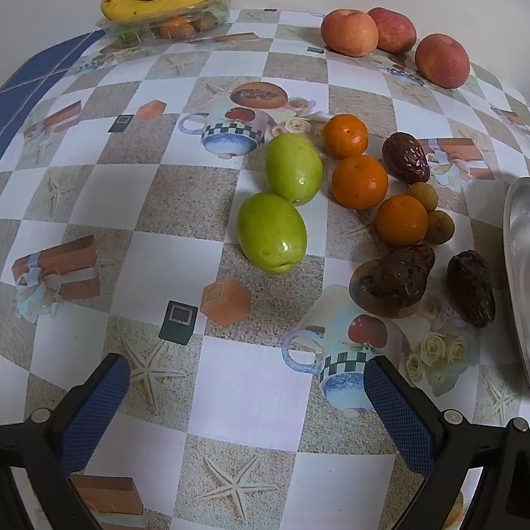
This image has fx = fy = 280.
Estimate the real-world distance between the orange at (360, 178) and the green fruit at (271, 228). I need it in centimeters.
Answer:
around 7.1cm
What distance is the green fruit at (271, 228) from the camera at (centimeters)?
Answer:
around 14.8cm
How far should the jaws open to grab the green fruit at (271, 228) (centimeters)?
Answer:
around 3.7cm
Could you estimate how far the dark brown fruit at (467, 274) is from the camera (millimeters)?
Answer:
around 142mm
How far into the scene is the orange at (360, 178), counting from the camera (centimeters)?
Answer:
around 16.2cm
